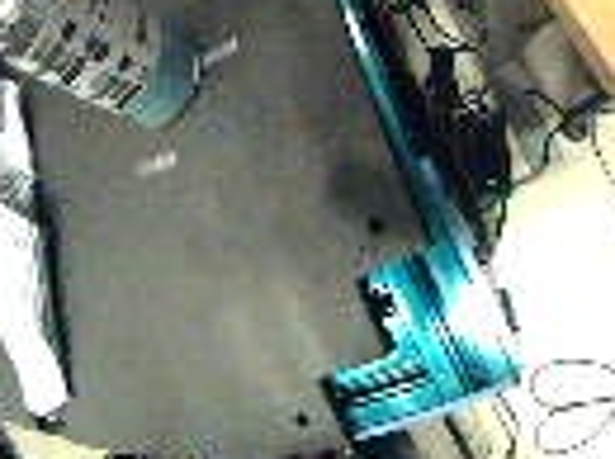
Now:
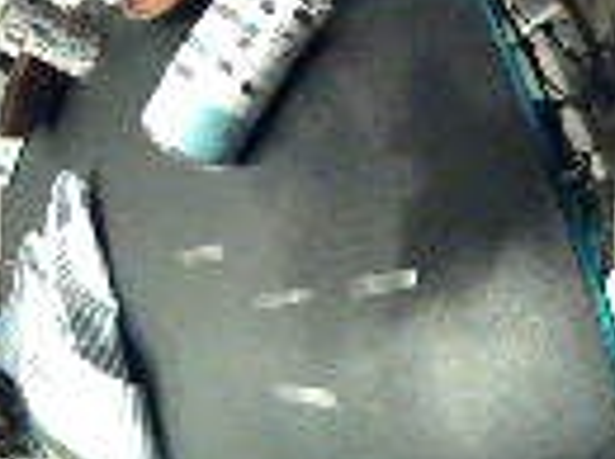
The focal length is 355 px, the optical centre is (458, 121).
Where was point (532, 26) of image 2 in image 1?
out of view
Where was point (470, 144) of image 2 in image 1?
out of view
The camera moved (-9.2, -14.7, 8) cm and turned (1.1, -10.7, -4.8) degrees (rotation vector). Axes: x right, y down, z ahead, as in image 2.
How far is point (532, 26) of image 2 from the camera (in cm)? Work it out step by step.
In image 1: out of view, so can't triangulate
Estimated depth ≈ 106.6 cm
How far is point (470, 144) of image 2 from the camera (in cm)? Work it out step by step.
In image 1: out of view, so can't triangulate
Estimated depth ≈ 19.9 cm
